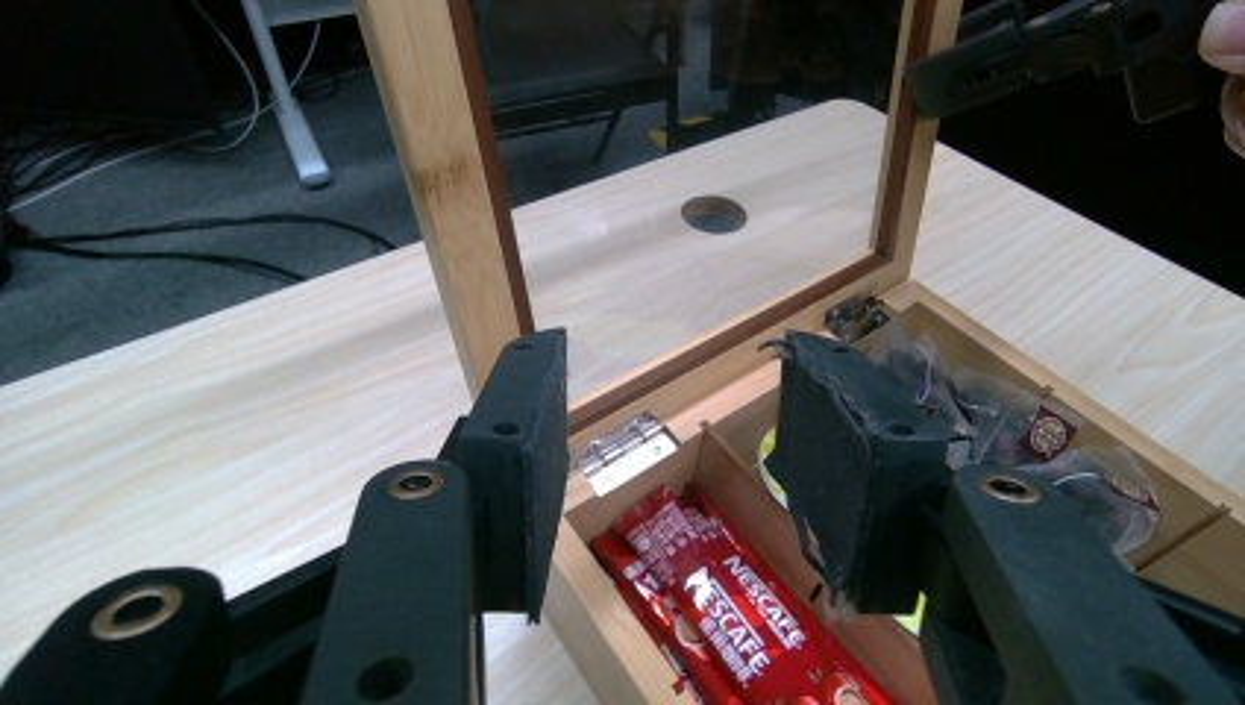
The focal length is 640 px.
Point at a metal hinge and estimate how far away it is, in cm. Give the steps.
Location: (638, 445)
Edges: (585, 476), (665, 427)
Apparent size = sqrt((665 - 585)^2 + (476 - 427)^2) = 94 px
Actual size ≈ 3.7 cm
Distance from the camera = focal length * actual size / apparent size = 640 * 3.7 / 94 = 25.2 cm
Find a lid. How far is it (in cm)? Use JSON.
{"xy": [720, 286], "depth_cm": 25.8}
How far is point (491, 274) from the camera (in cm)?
19.3
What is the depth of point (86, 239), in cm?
138.8
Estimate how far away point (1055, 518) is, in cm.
6.3
